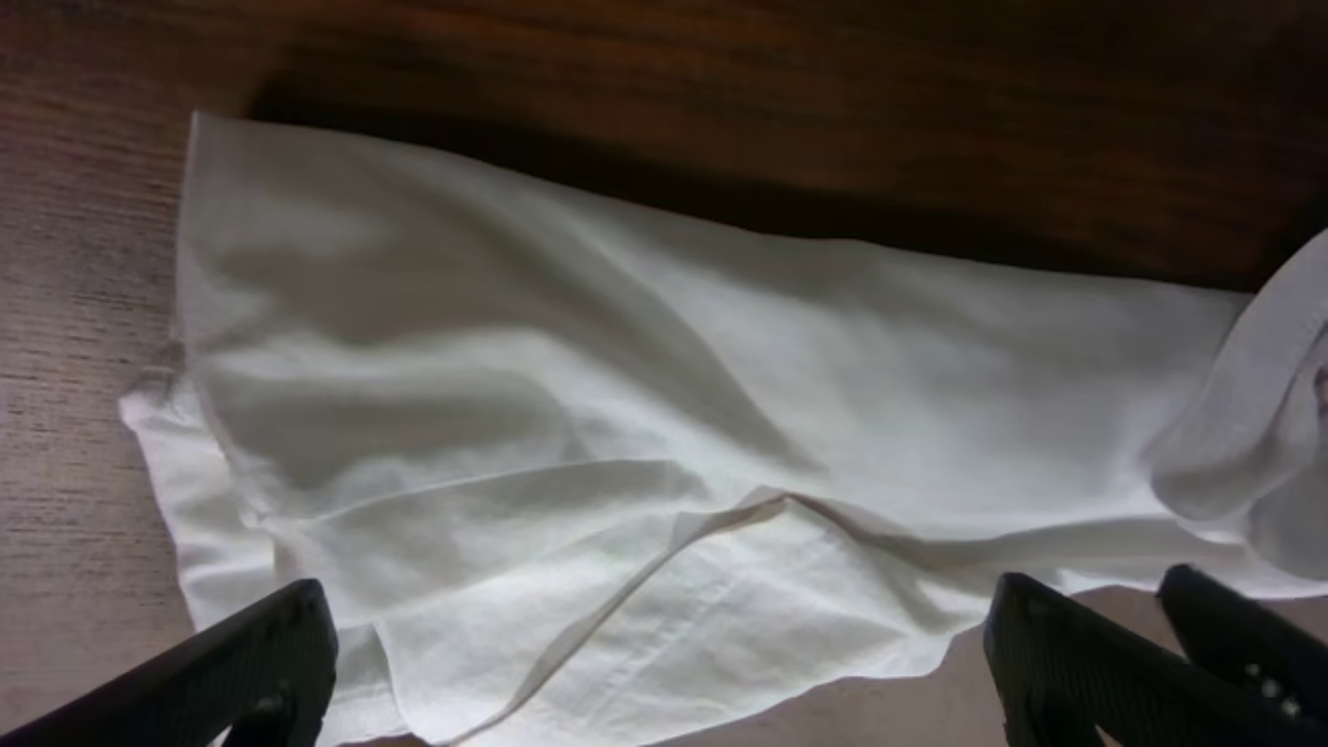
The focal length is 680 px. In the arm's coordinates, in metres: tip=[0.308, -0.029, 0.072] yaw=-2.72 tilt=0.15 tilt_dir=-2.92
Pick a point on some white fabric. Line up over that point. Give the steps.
White fabric: pixel (656, 455)
Spot straight below the gripper: (622, 401)
Error right in the image ≈ 0.008 m
Error up in the image ≈ -0.017 m
Image right, in the arm's axes = (cos(yaw), sin(yaw)) = (cos(-2.72), sin(-2.72)) = (-0.912, -0.409)
Image up, in the arm's axes = (-sin(yaw), cos(yaw)) = (0.409, -0.912)
Move = error right × image right + error up × image up = 0.008 × (-0.912, -0.409) + (-0.017) × (0.409, -0.912) = (-0.014, 0.012) m
Goal = tip + move = (0.308, -0.029) + (-0.014, 0.012) = (0.294, -0.017) m
Length of the move = √((-0.014)² + 0.012²) = 0.018 m
Lined up to begin with (within 0.02 m)? 0.018 < 0.02, so yes
